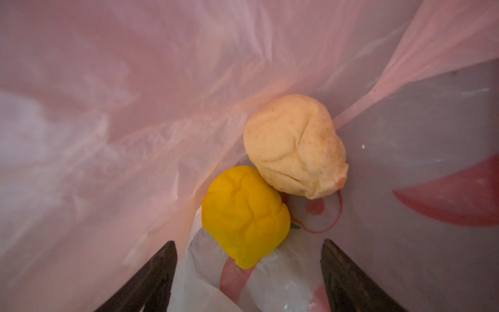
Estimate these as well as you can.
the yellow lemon @ (244, 216) forward separation from the gripper tips along the gripper's pointing direction ... 0.037 meters.
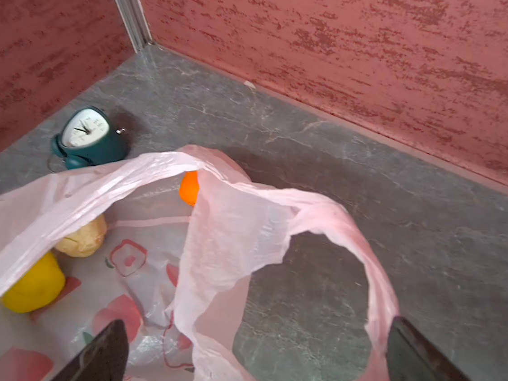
the lemon @ (33, 284) forward separation from the gripper tips along the gripper's pointing direction ... 0.188 meters.
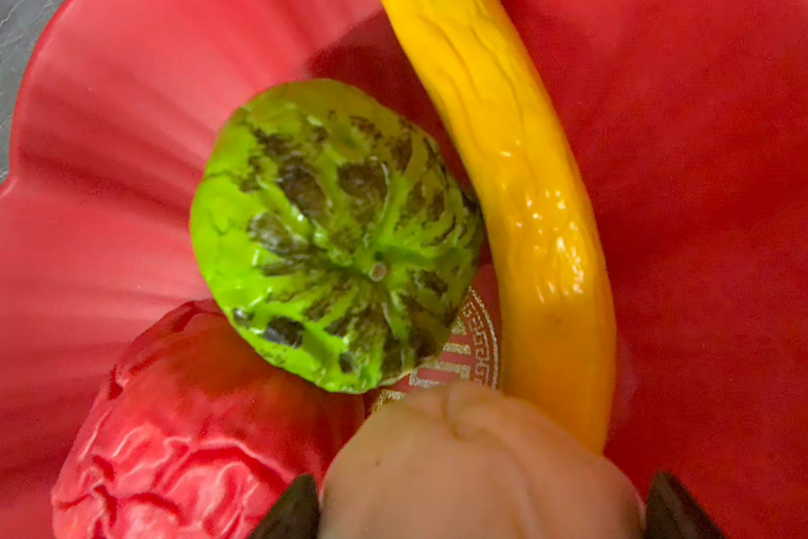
the red wrinkled strawberry forward separation from the gripper tips along the gripper's pointing direction ... 0.018 meters.
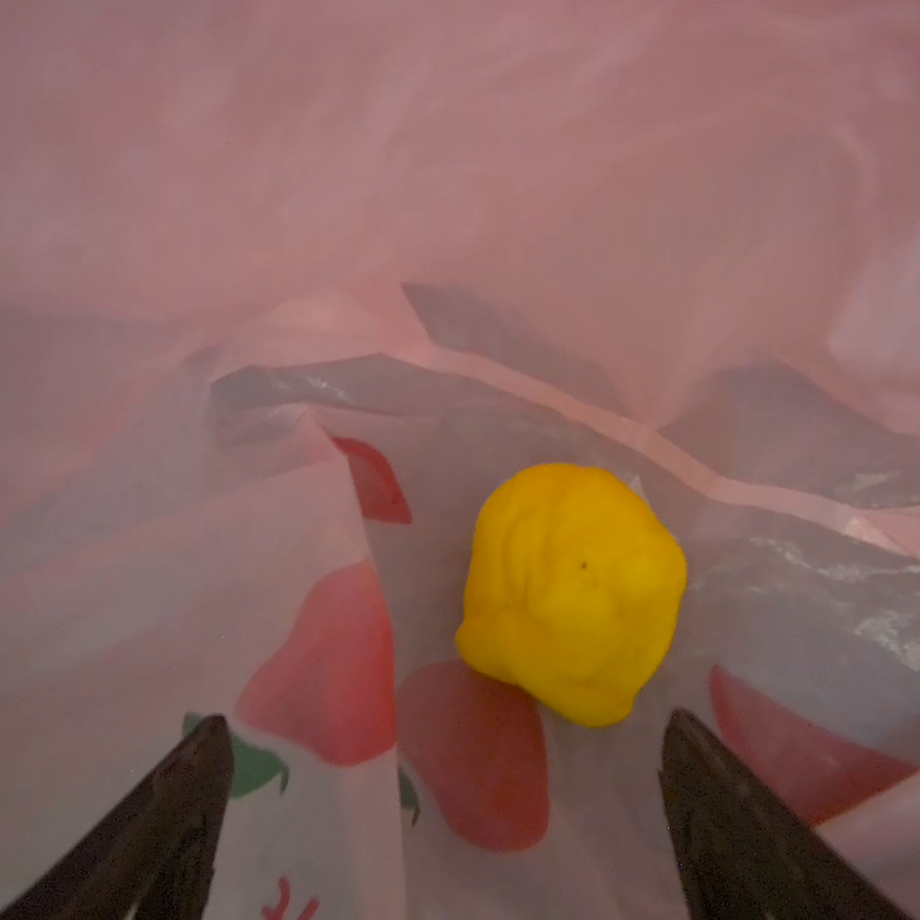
the yellow lemon forward separation from the gripper tips along the gripper's pointing direction ... 0.047 meters.
